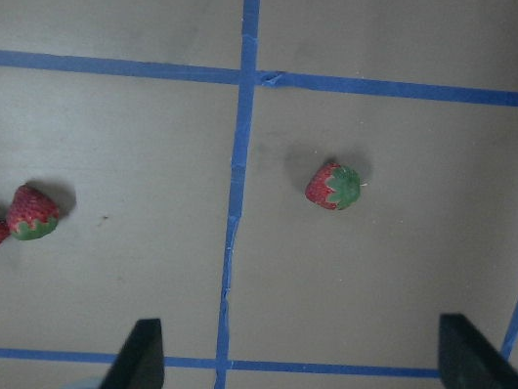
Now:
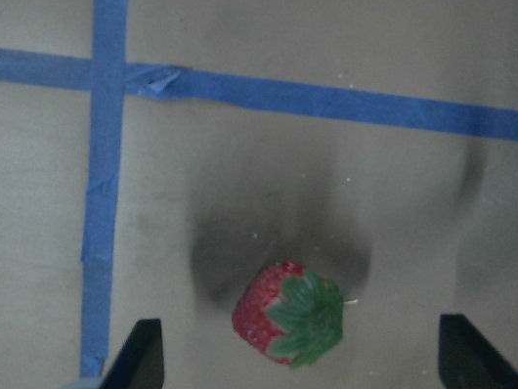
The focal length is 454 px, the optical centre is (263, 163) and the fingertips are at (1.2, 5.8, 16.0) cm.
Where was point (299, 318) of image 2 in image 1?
[340, 185]
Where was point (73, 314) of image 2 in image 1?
[225, 194]
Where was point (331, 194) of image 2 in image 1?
[353, 130]
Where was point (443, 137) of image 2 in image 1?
[409, 100]
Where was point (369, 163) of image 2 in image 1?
[372, 114]
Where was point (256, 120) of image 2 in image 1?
[317, 95]
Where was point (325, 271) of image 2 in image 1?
[351, 167]
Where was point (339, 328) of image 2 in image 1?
[359, 191]
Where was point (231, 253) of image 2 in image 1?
[303, 161]
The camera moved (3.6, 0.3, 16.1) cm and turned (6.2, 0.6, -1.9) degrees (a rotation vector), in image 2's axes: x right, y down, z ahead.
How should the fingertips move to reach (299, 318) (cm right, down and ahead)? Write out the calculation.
In image 1: (340, 185)
Lens distortion: small
Corrected for the turn = (340, 185) rotated by (-6.2, -0.6, 1.9) degrees = (334, 237)
Disparity in y = 237 - 318 = -81 px
Pixels from centre = 237 - 163 = 74 px
Depth = (focal length * move down - pixels from centre * move ahead) / disparity = (454 * 0.3 - 74 * 16.1) / (-81) = (136.2 - 1191.4) / (-81) = -1055.2 / (-81) = 13.0 cm
Right of the camera = (x - centre x) * depth / focal length = (299 - 263) * 13.0 / 454 = 1.0 cm
Down from the camera = (y - centre y) * depth / focal length = (318 - 163) * 13.0 / 454 = 4.4 cm
Offset = (right, down, depth) - fingertips = (1.0, 4.4, 13.0) - (1.2, 5.8, 16.0) = (-0.2, -1.4, -3.0) cm
Between the fingers? maybe
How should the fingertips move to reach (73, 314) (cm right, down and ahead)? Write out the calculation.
In image 1: (225, 194)
Lens distortion: small
Corrected for the turn = (225, 194) rotated by (-6.2, -0.6, 1.9) degrees = (218, 243)
Disparity in x = 218 - 73 = 145 px
Pixels from centre = 218 - 263 = -45 px
Depth = (focal length * move right - pixels from centre * move ahead) / disparity = (454 * 3.6 - (-45) * 16.1) / 145 = (1634.4 - (-724.5)) / 145 = 2358.9 / 145 = 16.3 cm
Right of the camera = (x - centre x) * depth / focal length = (73 - 263) * 16.3 / 454 = -6.8 cm
Down from the camera = (y - centre y) * depth / focal length = (314 - 163) * 16.3 / 454 = 5.4 cm
Offset = (right, down, depth) - fingertips = (-6.8, 5.4, 16.3) - (1.2, 5.8, 16.0) = (-8.0, -0.4, 0.3) cm
Between the fingers? no
